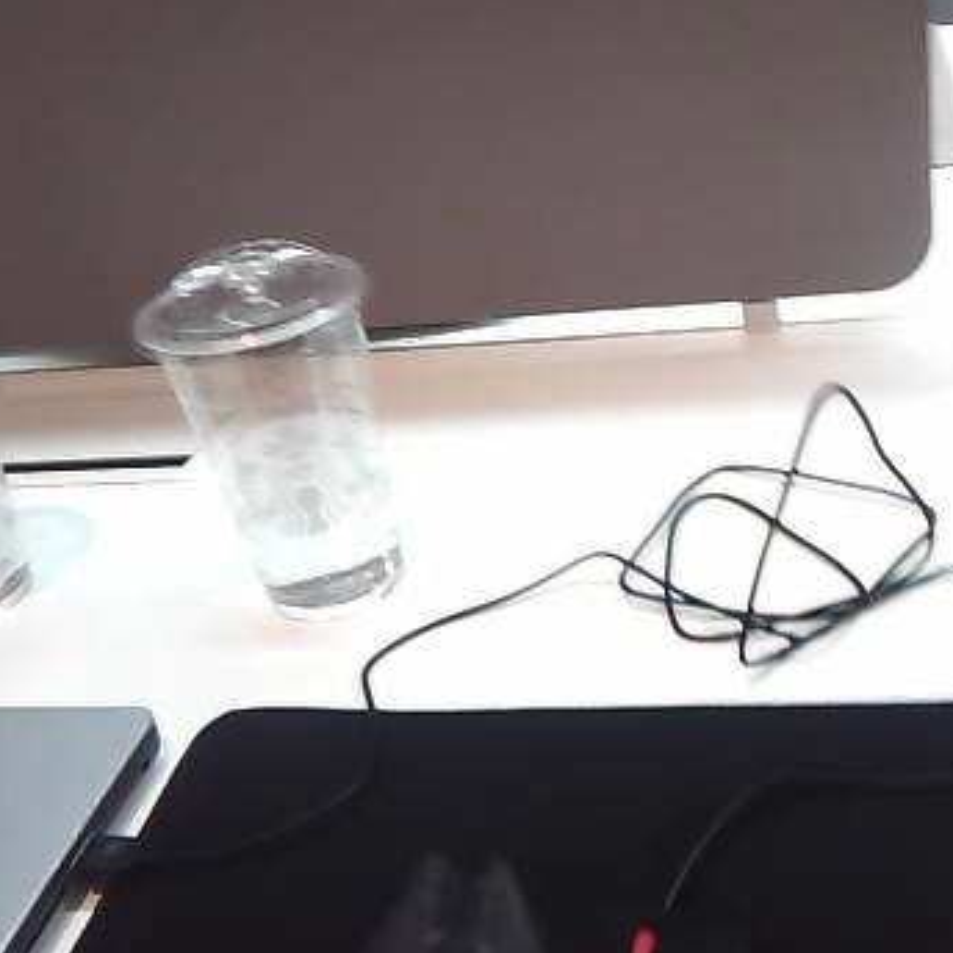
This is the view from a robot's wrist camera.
You're trying to reach the cup at (256, 333). Move left or right?
Answer: left
Approach-axis distance from fingertips to the cup at (256, 333), please. Answer in cm. Digits only.
Answer: 37.0
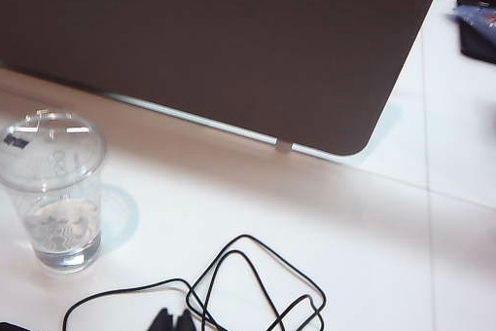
You're trying to reach the cup. Move left or right?
Answer: left
Approach-axis distance from fingertips to the cup, please. Answer in cm. Digits only.
Answer: 24.9
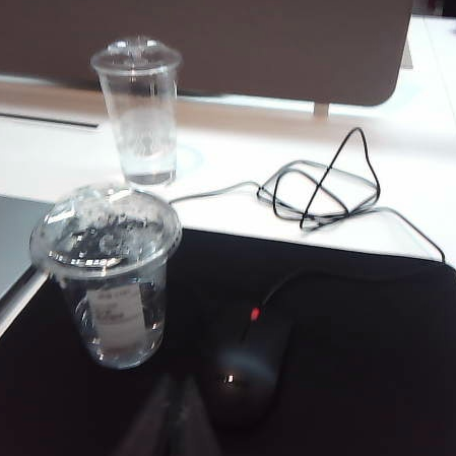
You're trying to reach the mouse. Move left or right?
Answer: right
Approach-axis distance from fingertips to the cup at (137, 66), please. Answer in cm. Digits only.
Answer: 41.4
